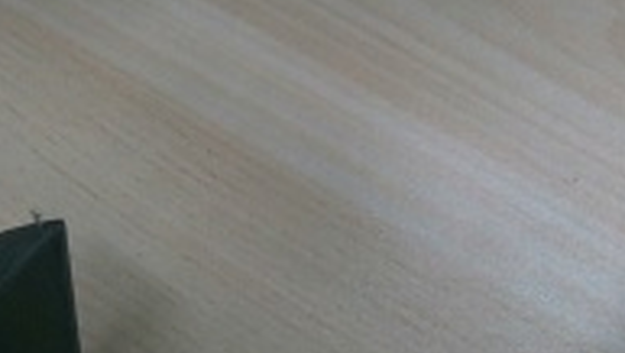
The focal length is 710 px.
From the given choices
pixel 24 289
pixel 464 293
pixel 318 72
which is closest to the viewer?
pixel 24 289

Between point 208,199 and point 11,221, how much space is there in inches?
1.21

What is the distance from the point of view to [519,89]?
0.398 feet

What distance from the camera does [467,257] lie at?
0.106m

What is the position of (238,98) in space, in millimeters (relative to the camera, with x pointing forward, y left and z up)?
(121, 13, 13)

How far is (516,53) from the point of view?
12.5cm

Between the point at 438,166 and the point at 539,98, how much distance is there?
2.3 cm

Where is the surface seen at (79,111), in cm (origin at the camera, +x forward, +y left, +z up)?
(12.1, 3.9, 1.1)

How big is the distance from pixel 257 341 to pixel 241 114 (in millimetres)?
39

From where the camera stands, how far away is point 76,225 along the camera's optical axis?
0.110 meters

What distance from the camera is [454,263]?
0.346 feet

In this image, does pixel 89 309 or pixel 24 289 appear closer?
pixel 24 289

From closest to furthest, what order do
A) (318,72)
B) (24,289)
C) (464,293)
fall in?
(24,289) → (464,293) → (318,72)

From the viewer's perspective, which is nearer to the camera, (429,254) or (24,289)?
(24,289)

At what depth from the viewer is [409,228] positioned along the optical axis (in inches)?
4.27

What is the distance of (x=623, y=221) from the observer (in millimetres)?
108

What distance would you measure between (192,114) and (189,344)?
4.0 centimetres

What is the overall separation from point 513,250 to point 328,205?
0.029 m

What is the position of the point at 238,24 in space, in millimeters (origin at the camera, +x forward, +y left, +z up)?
(130, 13, 28)

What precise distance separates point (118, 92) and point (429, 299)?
0.207 ft

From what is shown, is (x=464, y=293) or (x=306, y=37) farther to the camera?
(x=306, y=37)

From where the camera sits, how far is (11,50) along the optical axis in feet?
0.420

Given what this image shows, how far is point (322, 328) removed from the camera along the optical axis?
0.101 metres
